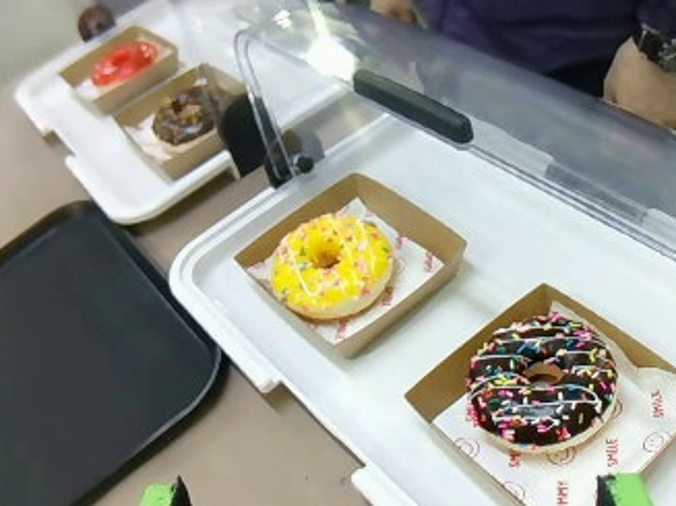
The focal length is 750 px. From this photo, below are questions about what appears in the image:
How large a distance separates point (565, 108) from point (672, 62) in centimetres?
36.3

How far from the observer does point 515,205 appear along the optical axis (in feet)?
1.974

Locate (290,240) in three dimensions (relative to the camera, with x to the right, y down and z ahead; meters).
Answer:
(-0.038, -0.010, 0.587)

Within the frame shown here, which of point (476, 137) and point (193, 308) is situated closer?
point (476, 137)

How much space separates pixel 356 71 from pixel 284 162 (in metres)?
0.216

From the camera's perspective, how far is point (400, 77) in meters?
0.426

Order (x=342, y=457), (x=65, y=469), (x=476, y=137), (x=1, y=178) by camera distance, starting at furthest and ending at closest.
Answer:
(x=1, y=178), (x=65, y=469), (x=342, y=457), (x=476, y=137)

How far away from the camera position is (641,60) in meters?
0.690

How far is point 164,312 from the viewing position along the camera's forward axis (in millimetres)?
622

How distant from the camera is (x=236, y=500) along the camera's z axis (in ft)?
1.576

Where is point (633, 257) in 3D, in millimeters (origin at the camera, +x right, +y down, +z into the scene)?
(220, 3, 529)

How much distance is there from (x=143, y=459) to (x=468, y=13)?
0.549 meters

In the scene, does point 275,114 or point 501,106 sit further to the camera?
point 275,114

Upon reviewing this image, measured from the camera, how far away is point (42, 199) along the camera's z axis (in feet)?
2.644

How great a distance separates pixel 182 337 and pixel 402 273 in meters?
0.184

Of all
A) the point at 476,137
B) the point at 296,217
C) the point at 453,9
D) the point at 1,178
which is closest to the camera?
the point at 476,137

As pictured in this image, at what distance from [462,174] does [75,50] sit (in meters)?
0.661

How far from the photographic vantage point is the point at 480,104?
39.5cm

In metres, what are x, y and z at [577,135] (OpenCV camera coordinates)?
(0.124, -0.062, 0.373)

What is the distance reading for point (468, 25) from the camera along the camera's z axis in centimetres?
77.9

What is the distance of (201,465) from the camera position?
508 millimetres

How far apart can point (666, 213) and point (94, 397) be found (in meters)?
0.452

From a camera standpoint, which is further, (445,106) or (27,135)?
(27,135)
